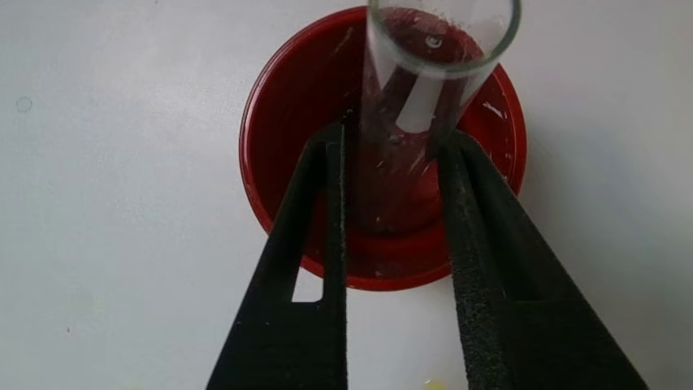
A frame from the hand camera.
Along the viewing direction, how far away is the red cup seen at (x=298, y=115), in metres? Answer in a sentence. The distance from the camera to the red cup seen at (x=298, y=115) is 0.178 metres.
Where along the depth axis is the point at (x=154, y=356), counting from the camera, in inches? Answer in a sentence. Relative to the camera, the point at (x=154, y=356) sits at a depth of 10.1 inches.
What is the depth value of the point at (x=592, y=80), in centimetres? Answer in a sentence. The depth of the point at (x=592, y=80) is 23.0 centimetres.
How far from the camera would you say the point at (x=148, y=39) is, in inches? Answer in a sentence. The point at (x=148, y=39) has a depth from the camera of 10.1 inches.
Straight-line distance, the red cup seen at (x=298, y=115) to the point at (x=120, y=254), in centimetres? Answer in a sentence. The red cup seen at (x=298, y=115) and the point at (x=120, y=254) sit about 13.6 centimetres from each other.
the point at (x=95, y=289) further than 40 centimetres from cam no
